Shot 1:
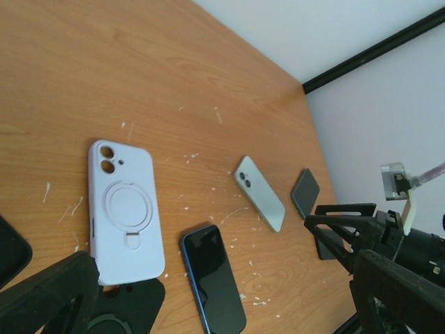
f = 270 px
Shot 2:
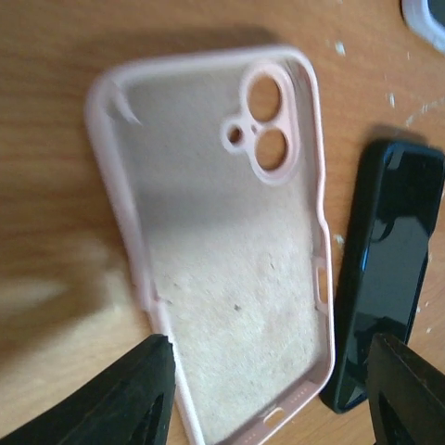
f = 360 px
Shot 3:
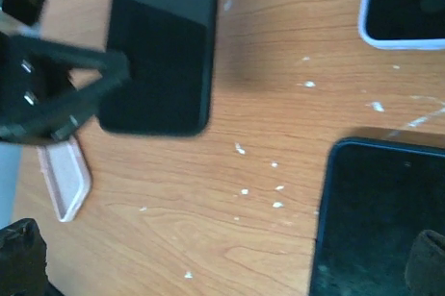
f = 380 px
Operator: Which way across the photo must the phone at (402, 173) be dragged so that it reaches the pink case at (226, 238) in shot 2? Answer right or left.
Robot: Left
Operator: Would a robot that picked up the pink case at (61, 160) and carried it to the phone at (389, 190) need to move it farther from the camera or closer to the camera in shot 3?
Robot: Closer
